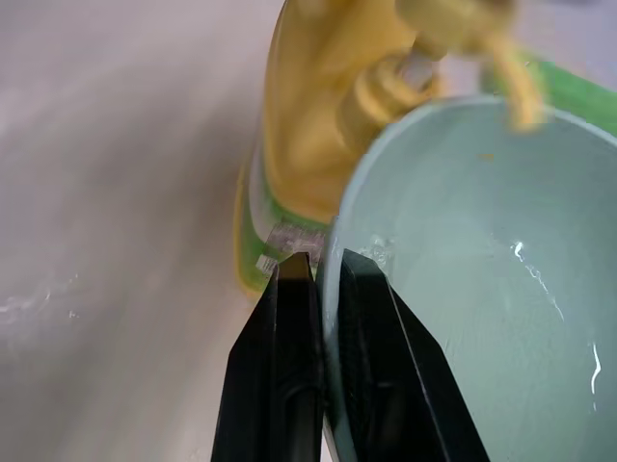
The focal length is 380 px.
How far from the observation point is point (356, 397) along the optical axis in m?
0.061

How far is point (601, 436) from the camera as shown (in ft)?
0.410

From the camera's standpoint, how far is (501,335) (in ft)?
0.426

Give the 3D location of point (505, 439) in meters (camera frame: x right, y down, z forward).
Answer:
(0.065, 0.067, 0.120)

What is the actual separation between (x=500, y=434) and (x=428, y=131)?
0.324 ft

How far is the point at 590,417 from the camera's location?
0.417ft

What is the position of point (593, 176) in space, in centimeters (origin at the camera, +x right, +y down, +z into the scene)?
(9.4, -1.8, 12.2)

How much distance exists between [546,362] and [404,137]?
9.8 cm

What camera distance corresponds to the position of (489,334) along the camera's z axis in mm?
129

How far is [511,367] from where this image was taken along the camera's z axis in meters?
0.127

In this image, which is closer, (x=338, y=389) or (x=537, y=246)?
(x=338, y=389)

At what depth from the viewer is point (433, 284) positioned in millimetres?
129

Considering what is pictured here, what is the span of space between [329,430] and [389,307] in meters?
0.024

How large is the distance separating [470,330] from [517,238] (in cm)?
3.9

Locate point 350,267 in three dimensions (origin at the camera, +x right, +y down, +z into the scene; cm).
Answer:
(0.9, 0.7, 7.5)

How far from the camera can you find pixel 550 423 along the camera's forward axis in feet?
0.410

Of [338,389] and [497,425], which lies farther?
[497,425]

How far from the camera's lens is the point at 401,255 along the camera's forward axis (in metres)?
0.126

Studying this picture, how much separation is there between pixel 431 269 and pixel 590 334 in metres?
0.064

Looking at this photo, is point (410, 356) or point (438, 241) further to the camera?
point (438, 241)

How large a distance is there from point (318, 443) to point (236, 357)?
18 millimetres
